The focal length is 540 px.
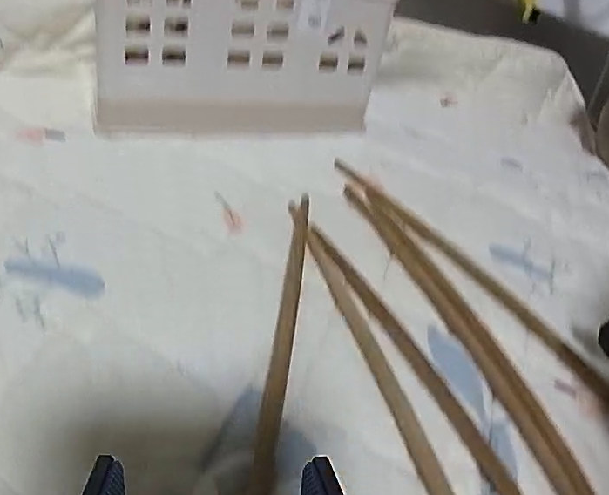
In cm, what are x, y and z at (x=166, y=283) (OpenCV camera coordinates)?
(-5.9, 1.5, 22.5)

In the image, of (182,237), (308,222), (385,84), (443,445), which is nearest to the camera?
(443,445)

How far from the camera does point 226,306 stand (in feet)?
0.729

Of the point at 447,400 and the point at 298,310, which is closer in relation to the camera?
the point at 447,400

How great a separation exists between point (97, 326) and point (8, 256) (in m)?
0.062

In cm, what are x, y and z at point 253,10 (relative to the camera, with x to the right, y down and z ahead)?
(-2.5, -14.2, 29.7)

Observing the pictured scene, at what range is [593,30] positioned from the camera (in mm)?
593

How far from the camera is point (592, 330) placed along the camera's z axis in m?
0.269

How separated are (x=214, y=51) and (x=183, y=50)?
1.9cm

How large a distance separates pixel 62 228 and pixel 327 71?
0.657 feet

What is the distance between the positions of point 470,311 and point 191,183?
0.161 m

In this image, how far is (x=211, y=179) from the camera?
0.299 metres

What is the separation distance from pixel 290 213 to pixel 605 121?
0.395 meters

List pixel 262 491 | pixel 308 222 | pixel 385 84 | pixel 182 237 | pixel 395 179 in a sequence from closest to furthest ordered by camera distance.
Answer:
pixel 262 491 → pixel 182 237 → pixel 308 222 → pixel 395 179 → pixel 385 84

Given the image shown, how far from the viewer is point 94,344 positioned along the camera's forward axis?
190mm

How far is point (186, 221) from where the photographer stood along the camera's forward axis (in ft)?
0.862

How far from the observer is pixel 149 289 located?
220 millimetres

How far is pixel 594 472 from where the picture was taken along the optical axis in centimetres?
19.2

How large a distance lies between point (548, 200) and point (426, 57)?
191 mm

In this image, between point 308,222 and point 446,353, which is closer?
point 446,353

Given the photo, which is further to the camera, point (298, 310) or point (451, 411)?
point (298, 310)

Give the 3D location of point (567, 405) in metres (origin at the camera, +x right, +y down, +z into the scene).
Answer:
(0.124, 0.066, 0.220)

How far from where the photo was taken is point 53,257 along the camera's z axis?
22.2 centimetres
